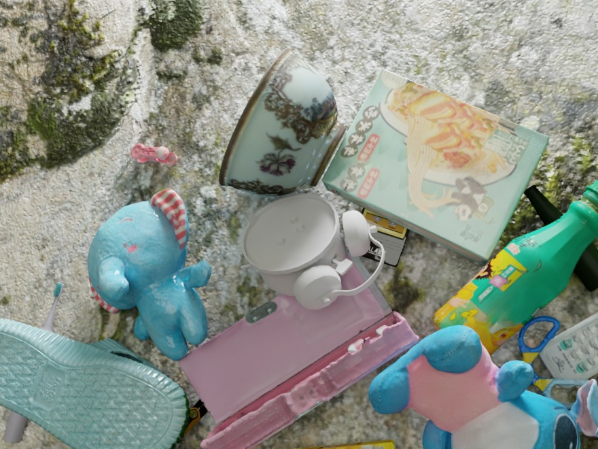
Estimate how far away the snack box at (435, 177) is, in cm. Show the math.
Edge pixels: (348, 127), (517, 206)
Physical size ≈ 19.9 cm
Apparent size = sqrt((517 - 348)^2 + (206 - 127)^2) = 187 px
Focal length ≈ 620 px
Depth = focal length * physical size / apparent size = 620 * 19.9 / 187 = 66.0 cm
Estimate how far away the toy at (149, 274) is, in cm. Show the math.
Edge pixels: (170, 188), (171, 359)
Physical size ≈ 18.5 cm
Apparent size = sqrt((171 - 170)^2 + (359 - 188)^2) = 171 px
Depth = focal length * physical size / apparent size = 620 * 18.5 / 171 = 67.1 cm
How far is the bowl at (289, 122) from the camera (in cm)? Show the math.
Edge pixels: (294, 52), (224, 186)
Physical size ≈ 16.2 cm
Apparent size = sqrt((294 - 224)^2 + (186 - 52)^2) = 151 px
Depth = focal length * physical size / apparent size = 620 * 16.2 / 151 = 66.5 cm
